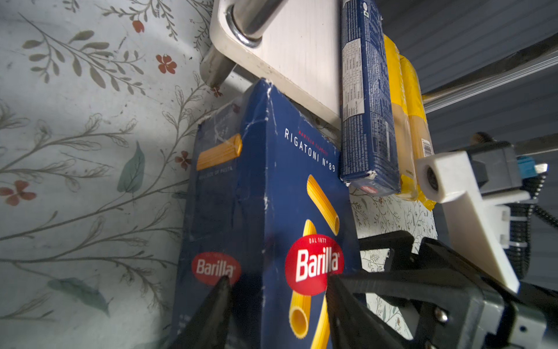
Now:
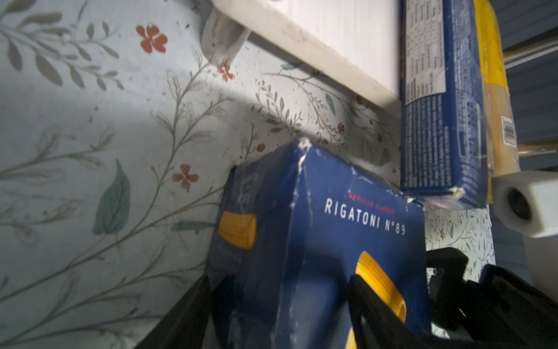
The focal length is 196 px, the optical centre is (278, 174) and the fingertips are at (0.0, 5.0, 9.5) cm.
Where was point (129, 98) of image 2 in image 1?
[148, 101]
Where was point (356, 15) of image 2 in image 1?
[306, 62]
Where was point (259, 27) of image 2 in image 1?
[242, 63]
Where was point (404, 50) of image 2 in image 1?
[342, 86]
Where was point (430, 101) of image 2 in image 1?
[355, 119]
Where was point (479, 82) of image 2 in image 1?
[389, 109]
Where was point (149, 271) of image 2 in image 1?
[154, 224]
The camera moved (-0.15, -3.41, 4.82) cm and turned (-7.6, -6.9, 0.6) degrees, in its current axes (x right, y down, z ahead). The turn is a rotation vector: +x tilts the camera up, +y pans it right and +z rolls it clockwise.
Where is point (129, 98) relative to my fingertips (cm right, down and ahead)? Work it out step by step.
Same point in image 1: (148, 101)
Lens distortion: small
Without the rotation = (148, 101) rotated by (7.6, 6.9, -0.6) degrees = (173, 77)
Shift in x = 173 - 129 = 44 px
Pixels from centre = 173 - 278 = -105 px
Depth = (focal length * move right - pixels from centre * move ahead) / shift = (196 * (-0.15) - (-105) * 4.82) / 44 = (-29.4 - (-506.1)) / 44 = 476.7 / 44 = 10.8 cm
Right of the camera ≈ -8.3 cm
Down from the camera ≈ -4.0 cm
From the fingertips = (right, down, depth) - fingertips = (-8.3, -4.0, 10.8) - (0.0, 5.0, 9.5) = (-8.3, -9.0, 1.3) cm
Is that point where the fingertips would close? no
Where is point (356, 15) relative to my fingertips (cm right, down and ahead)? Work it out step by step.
Same point in image 1: (306, 62)
Lens distortion: small
Without the rotation = (306, 62) rotated by (7.6, 6.9, -0.6) degrees = (333, 20)
Shift in x = 333 - 356 = -23 px
Pixels from centre = 333 - 278 = 55 px
Depth = (focal length * move right - pixels from centre * move ahead) / shift = (196 * (-0.15) - 55 * 4.82) / (-23) = (-29.4 - 265.1) / (-23) = -294.5 / (-23) = 12.8 cm
Right of the camera ≈ 5.1 cm
Down from the camera ≈ -9.8 cm
From the fingertips = (right, down, depth) - fingertips = (5.1, -9.8, 12.8) - (0.0, 5.0, 9.5) = (5.1, -14.8, 3.3) cm
Is that point where the fingertips would close? no
